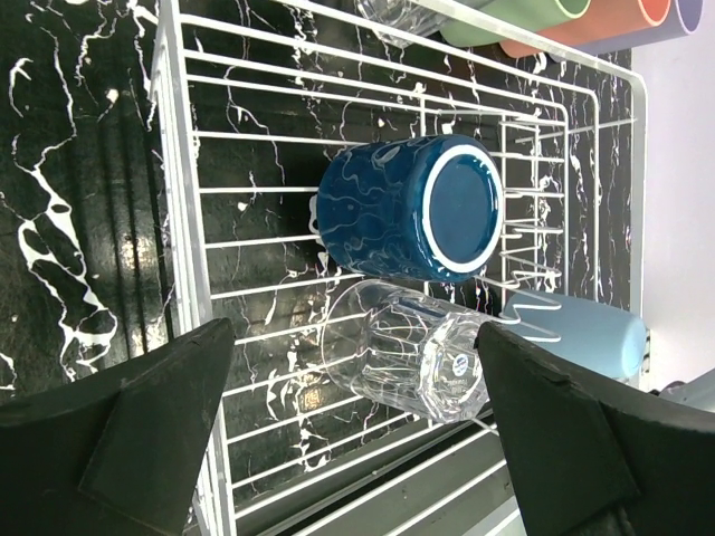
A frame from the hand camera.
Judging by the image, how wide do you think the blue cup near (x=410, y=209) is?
76 mm
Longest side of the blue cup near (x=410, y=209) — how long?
113 mm
